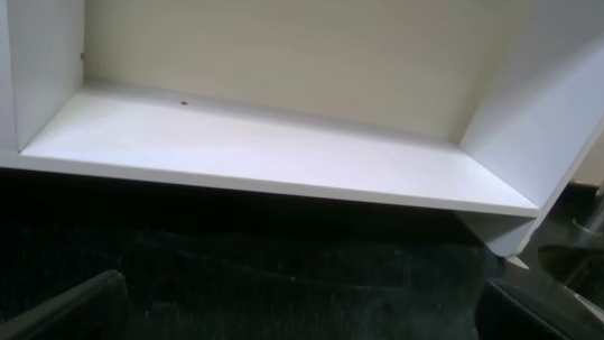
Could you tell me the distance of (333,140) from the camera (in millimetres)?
456

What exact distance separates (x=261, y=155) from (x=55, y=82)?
194 millimetres

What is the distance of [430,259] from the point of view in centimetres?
44.0

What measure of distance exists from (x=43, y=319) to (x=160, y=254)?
0.284 m

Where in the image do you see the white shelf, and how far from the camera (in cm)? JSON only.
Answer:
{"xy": [272, 154], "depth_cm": 37.5}

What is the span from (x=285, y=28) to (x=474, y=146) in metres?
0.336

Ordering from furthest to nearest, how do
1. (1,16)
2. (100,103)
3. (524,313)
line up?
1. (100,103)
2. (1,16)
3. (524,313)

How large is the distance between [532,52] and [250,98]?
15.06 inches

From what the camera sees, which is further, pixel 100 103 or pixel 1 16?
pixel 100 103

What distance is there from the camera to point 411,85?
54.2cm

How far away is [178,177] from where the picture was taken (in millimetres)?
299

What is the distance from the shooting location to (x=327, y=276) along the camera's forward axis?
367 millimetres

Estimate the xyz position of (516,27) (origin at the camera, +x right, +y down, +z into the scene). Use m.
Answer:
(0.313, -0.209, 0.532)

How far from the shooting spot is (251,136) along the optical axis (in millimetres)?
400

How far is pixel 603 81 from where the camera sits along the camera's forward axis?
393 mm

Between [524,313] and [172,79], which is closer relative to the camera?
[524,313]

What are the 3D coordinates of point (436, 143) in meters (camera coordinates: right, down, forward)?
(0.209, -0.042, 0.569)

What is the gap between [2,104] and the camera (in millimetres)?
247
